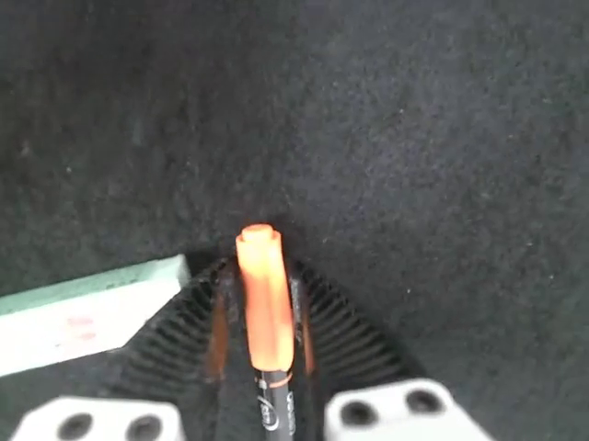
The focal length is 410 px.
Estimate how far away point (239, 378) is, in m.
0.148
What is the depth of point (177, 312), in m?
0.106
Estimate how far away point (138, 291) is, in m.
0.127
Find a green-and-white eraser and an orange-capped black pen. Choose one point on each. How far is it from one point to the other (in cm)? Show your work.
Green-and-white eraser: at (84, 317), depth: about 12.9 cm
Orange-capped black pen: at (265, 294), depth: about 12.7 cm
Difference in the image plane: about 5.7 cm
Depth difference = 12.9 - 12.7 = 0.2 cm
Straight-line distance = sqrt(difference in the image plane^2 + depth difference^2) = sqrt(5.7^2 + 0.2^2) = 5.7 cm
